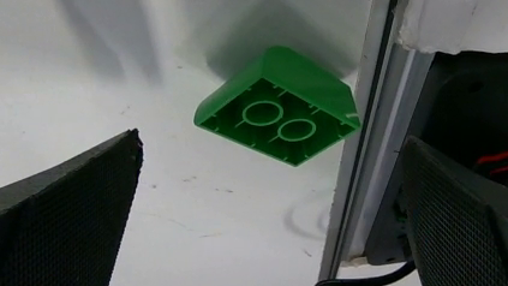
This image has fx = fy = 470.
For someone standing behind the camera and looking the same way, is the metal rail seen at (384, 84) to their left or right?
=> Right
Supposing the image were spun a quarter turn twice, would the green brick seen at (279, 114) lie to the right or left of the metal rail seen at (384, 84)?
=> Right
